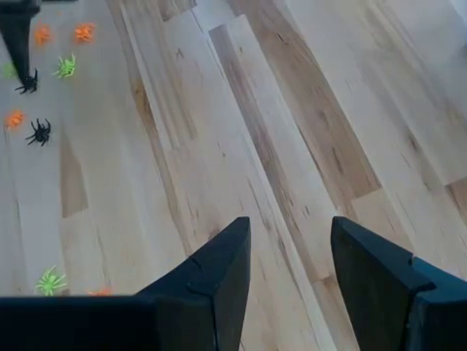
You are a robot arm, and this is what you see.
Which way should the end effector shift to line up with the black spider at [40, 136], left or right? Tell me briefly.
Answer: Left.
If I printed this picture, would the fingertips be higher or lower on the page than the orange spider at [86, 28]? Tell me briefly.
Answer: In the picture, the fingertips appear lower than the orange spider at [86, 28].
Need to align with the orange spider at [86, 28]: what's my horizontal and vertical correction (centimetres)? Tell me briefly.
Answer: 23.2cm to the left and 9.0cm up, then it's aligned.
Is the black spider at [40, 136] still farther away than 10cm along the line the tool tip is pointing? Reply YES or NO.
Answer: YES
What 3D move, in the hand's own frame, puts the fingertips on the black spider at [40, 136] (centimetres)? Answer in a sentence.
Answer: The fingertips will meet the black spider at [40, 136] after a gripper-frame move of 26.9cm to the left, 2.9cm down and 25.6cm forward.
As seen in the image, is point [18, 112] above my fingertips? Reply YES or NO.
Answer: YES.
